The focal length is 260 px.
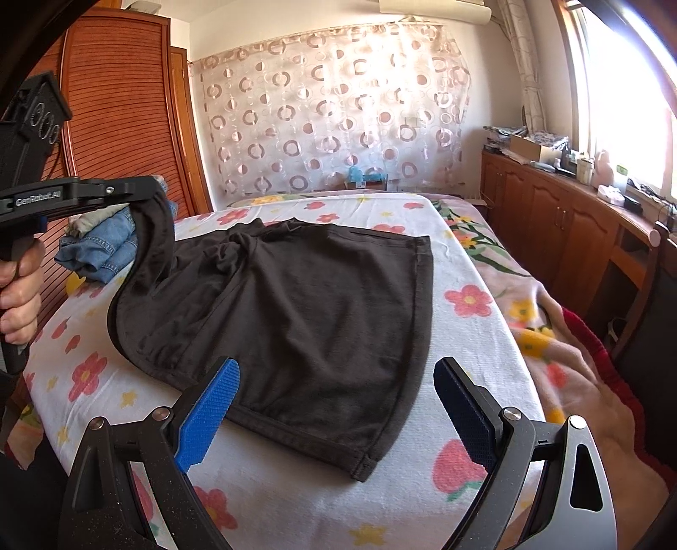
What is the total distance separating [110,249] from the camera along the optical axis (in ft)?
1.05

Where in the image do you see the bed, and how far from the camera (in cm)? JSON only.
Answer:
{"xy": [305, 499], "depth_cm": 10.2}

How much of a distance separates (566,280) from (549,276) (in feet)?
0.45

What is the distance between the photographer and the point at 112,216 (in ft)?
1.05

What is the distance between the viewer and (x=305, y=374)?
16.1cm

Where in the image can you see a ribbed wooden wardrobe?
(118, 115)

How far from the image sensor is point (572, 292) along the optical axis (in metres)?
0.90

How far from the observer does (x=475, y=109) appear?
1.48m

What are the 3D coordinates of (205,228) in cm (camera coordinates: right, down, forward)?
(-25.9, -12.1, 47.3)

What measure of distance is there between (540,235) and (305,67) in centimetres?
190.8

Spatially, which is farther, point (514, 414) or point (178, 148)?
point (178, 148)

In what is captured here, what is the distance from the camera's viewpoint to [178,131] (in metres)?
1.05

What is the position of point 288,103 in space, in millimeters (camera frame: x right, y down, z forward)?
(-377, -1407, 1652)

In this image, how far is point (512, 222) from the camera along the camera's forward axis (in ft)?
4.65

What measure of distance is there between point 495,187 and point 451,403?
6.484 feet

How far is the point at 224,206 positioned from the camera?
220.6 cm

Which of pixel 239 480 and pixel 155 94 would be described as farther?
pixel 155 94

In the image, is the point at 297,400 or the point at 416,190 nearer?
the point at 297,400

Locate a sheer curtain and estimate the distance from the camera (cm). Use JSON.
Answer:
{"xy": [330, 115], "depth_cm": 170.2}

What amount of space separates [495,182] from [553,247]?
29.97 inches

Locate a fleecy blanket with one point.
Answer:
(562, 347)

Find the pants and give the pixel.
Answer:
[297, 312]
